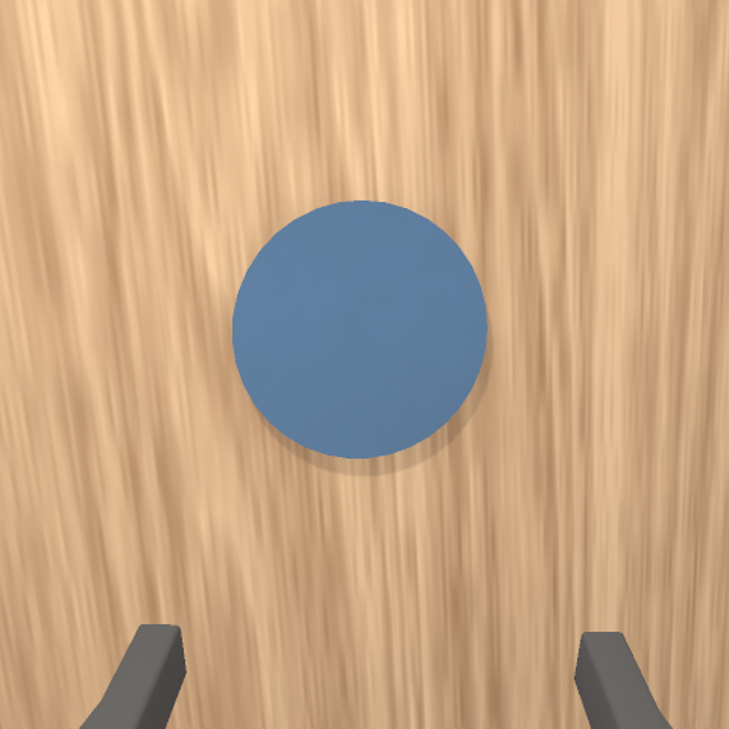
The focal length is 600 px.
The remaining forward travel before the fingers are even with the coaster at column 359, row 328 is 126 mm.
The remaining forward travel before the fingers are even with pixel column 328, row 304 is 125 mm.
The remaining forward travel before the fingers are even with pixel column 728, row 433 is 158 mm.
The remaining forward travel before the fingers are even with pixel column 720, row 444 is 156 mm.
